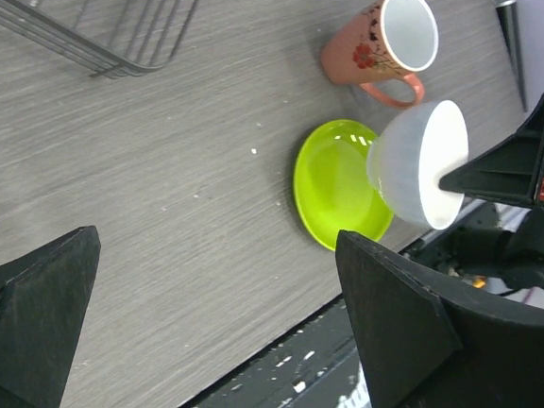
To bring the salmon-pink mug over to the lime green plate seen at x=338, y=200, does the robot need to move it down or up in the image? down
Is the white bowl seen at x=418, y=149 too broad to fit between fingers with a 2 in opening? yes
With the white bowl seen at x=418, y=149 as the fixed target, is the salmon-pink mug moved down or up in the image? down
